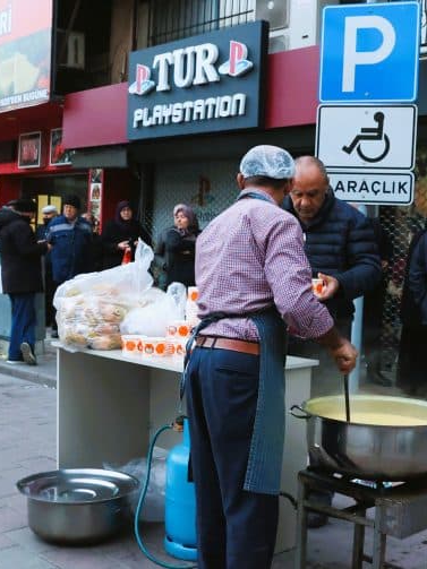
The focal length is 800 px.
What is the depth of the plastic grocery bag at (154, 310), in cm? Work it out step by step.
Edge pixels: (124, 335), (181, 284)
Actual size ≈ 43.8 cm
Size in the image = √((181 − 124)² + (335 − 284)²) = 76 px
Depth = focal length × actual size / size in the image = 800 × 43.8 / 76 = 461.1 cm
